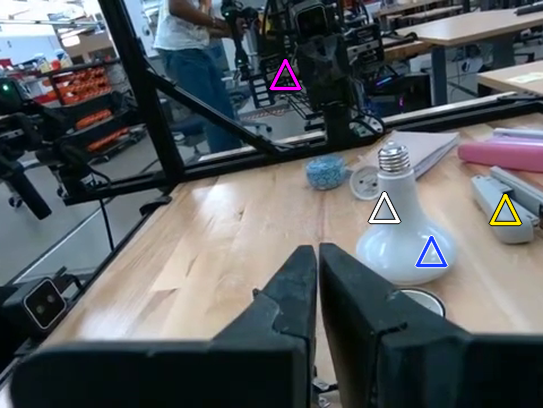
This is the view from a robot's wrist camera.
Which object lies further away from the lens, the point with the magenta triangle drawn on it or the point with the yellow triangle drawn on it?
The more distant is the point with the magenta triangle drawn on it.
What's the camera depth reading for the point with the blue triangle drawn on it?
Roughly 316 millimetres from the viewpoint.
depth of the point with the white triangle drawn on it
The depth is 322 millimetres.
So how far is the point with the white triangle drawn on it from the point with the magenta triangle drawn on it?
Around 315 millimetres.
